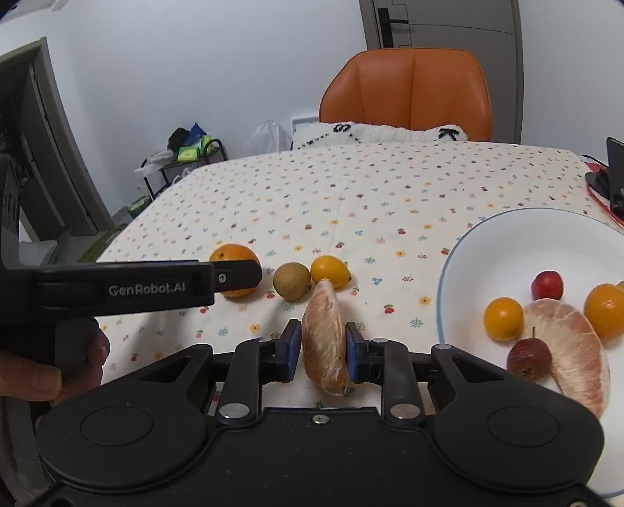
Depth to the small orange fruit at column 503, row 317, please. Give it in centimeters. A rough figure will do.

Around 13 cm.

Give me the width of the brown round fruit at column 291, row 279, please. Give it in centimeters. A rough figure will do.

3 cm wide.

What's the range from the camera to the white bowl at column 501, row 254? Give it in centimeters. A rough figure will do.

17 cm or so.

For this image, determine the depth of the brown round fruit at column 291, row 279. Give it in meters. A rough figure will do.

Maybe 0.20 m.

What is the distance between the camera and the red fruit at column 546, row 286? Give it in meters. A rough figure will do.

Maybe 0.14 m.

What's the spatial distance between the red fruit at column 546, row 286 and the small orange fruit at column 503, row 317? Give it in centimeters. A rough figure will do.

Looks like 5 cm.

